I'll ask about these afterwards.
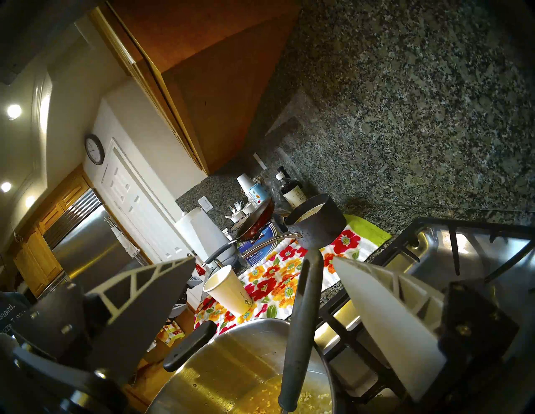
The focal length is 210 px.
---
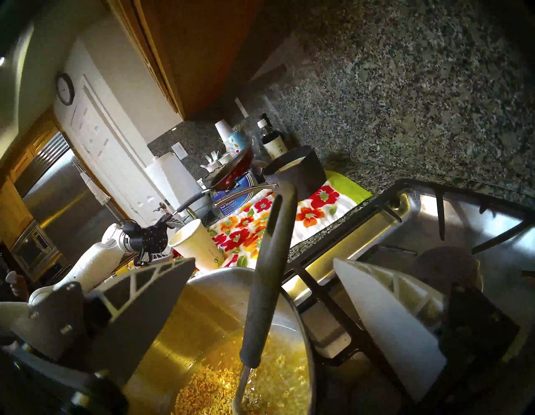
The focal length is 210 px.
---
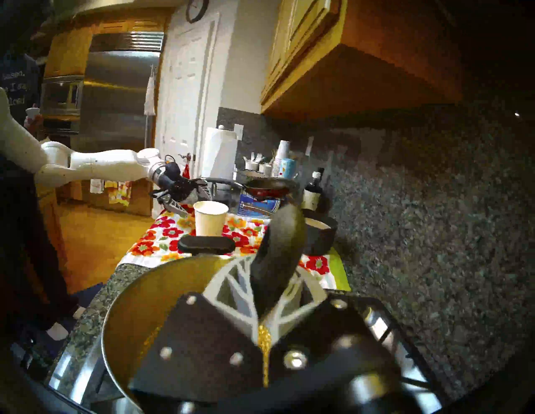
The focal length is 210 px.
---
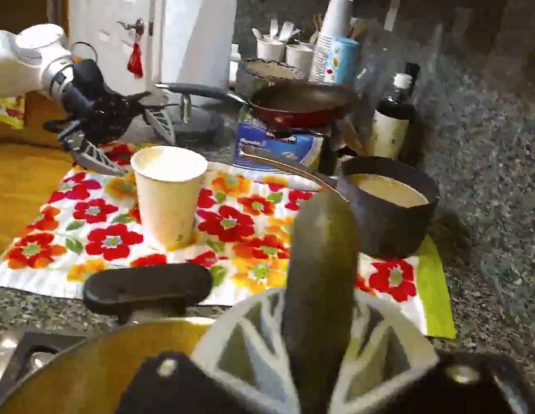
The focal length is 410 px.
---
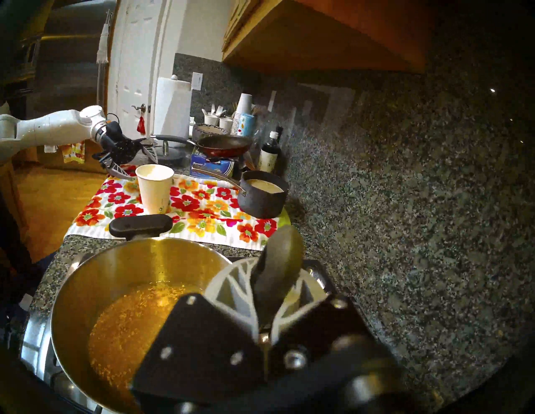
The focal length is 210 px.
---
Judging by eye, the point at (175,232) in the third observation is 56.6 centimeters from the camera.
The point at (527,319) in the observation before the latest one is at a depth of 45.9 centimeters.
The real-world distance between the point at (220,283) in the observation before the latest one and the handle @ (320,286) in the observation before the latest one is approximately 40.1 centimeters.
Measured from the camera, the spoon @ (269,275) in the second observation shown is 11.0 centimeters away.
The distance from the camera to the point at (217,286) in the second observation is 19.8 centimeters.
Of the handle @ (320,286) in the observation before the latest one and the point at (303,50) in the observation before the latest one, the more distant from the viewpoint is the point at (303,50) in the observation before the latest one.
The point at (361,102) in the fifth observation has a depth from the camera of 46.1 centimeters.
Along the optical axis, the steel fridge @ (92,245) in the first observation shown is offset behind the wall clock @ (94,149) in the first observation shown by 31.6 centimeters.
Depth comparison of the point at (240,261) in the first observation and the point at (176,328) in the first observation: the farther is the point at (176,328) in the first observation.
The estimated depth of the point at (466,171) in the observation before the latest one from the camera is 63.3 centimeters.
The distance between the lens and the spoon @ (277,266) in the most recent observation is 8.8 centimeters.
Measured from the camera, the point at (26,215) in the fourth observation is 189.9 centimeters away.
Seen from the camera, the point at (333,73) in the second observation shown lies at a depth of 40.0 centimeters.
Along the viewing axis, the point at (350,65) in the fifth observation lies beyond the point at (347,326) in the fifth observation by 40.9 centimeters.
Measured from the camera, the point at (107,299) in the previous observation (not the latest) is 26.0 centimeters away.
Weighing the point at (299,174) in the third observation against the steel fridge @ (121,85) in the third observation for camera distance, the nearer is the point at (299,174) in the third observation.
